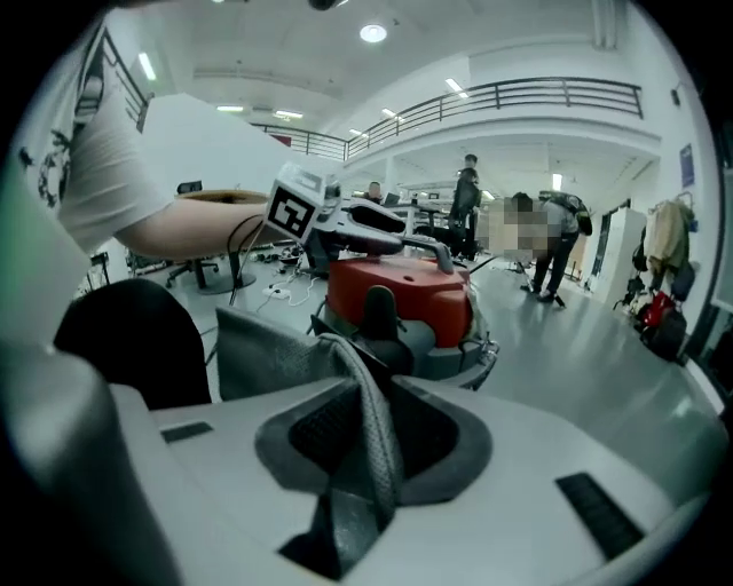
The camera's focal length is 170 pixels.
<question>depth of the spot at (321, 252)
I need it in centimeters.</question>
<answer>24.5 centimeters.</answer>
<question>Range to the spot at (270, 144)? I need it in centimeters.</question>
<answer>281.7 centimeters.</answer>
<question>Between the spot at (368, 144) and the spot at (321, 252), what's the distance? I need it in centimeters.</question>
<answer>652.6 centimeters.</answer>
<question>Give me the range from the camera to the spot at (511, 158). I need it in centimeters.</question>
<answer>267.9 centimeters.</answer>
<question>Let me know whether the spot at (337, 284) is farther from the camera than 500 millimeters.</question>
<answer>No.</answer>
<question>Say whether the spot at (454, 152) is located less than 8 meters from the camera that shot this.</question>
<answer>Yes.</answer>
